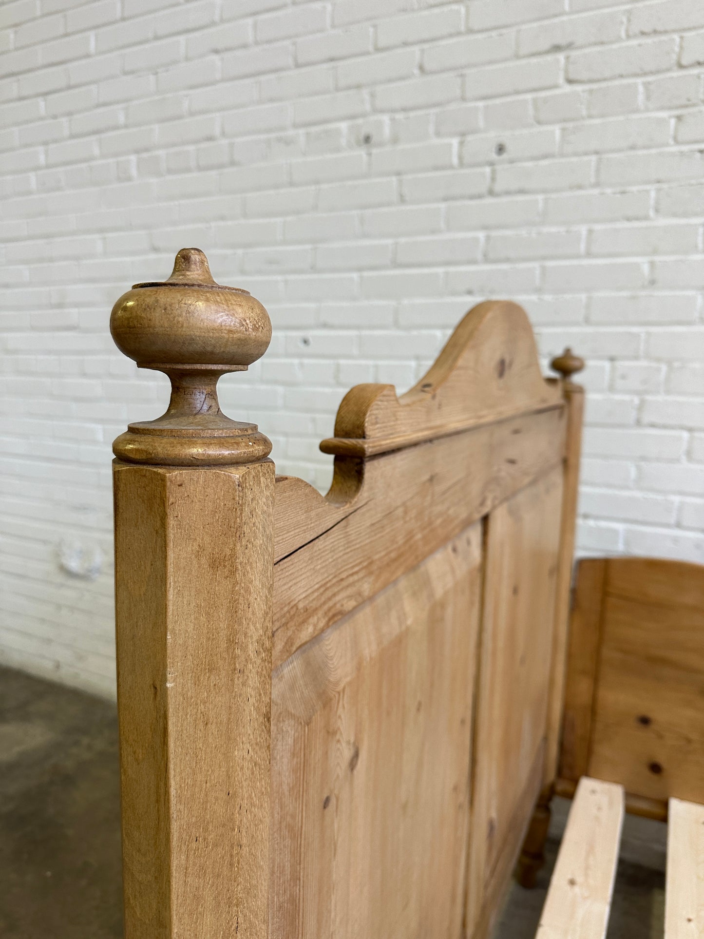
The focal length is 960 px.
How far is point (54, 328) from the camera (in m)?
2.505
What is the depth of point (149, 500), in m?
0.781
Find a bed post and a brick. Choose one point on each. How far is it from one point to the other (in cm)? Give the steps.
Bed post: at (561, 615), depth ≈ 181.7 cm
Brick: at (622, 60), depth ≈ 172.2 cm
Offset across the image ≈ 101.7 cm
Depth offset = 181.7 - 172.2 = 9.5 cm
Distance = √(offset across the image² + depth offset²) = √(101.7² + 9.5²) = 102.1 cm
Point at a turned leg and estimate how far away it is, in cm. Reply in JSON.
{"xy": [535, 841], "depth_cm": 183.9}
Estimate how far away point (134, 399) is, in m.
2.389
